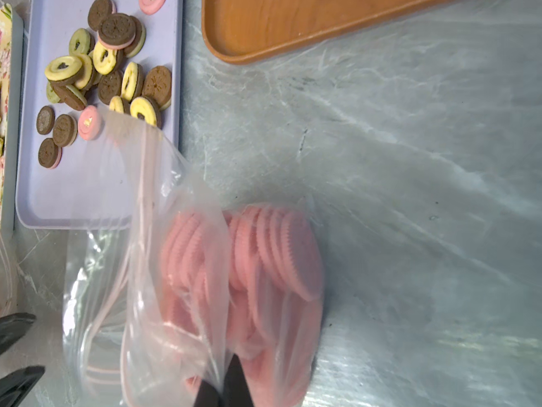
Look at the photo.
Depth estimate for the surface at <97, 48>, please. Measure in cm. Reply in plain English.

Measured from the camera, the surface at <97, 48> is 22.8 cm away.

Depth estimate for the surface at <299, 167>, please. Measure in cm. Reply in plain English.

Measured from the camera, the surface at <299, 167> is 18.0 cm away.

Depth estimate for the surface at <49, 239>, please. Measure in cm. Reply in plain English.

Measured from the camera, the surface at <49, 239> is 26.1 cm away.

Depth estimate for the surface at <507, 382>, please. Measure in cm. Reply in plain English.

Measured from the camera, the surface at <507, 382> is 14.0 cm away.

